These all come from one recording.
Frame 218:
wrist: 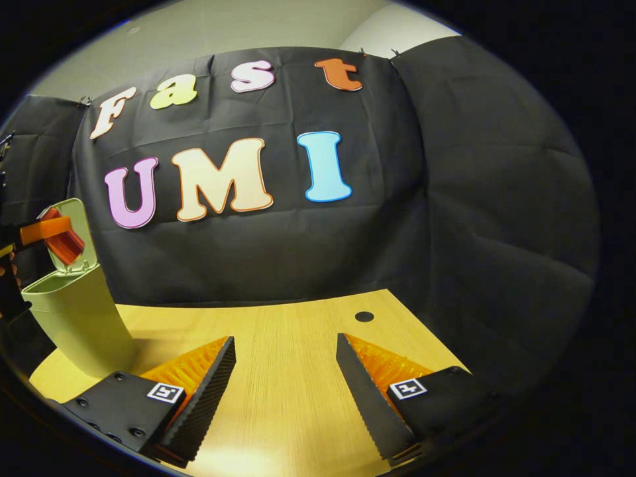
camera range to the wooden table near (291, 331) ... 52.5 centimetres.
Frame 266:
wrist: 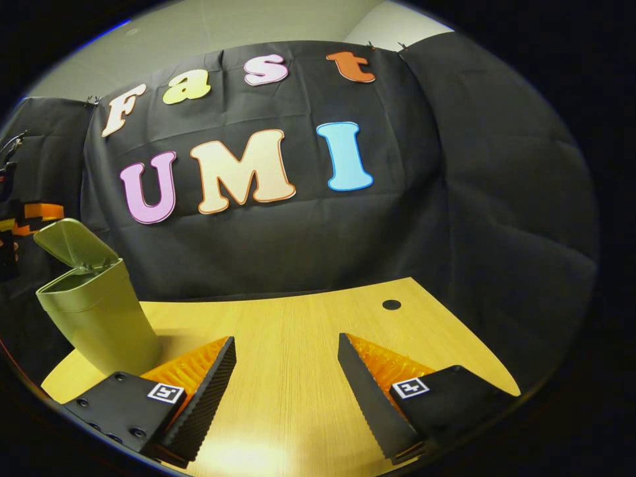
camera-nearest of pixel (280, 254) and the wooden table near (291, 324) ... The wooden table near (291, 324).
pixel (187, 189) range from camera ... 70.1 centimetres.
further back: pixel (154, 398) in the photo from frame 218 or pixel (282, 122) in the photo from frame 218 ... Pixel (282, 122) in the photo from frame 218.
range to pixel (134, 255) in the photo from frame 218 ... 66.2 centimetres.
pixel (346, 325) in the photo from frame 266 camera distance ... 51.0 centimetres.
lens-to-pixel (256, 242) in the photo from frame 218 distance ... 75.0 centimetres.
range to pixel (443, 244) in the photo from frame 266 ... 84.5 centimetres.
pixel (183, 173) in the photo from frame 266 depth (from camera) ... 68.9 centimetres.
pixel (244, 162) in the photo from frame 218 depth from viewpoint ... 71.3 centimetres.
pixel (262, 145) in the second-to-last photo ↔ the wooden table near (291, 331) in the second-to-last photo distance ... 70.6 centimetres.
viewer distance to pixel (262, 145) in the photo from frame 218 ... 71.7 centimetres.
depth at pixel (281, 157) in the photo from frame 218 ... 73.2 centimetres.
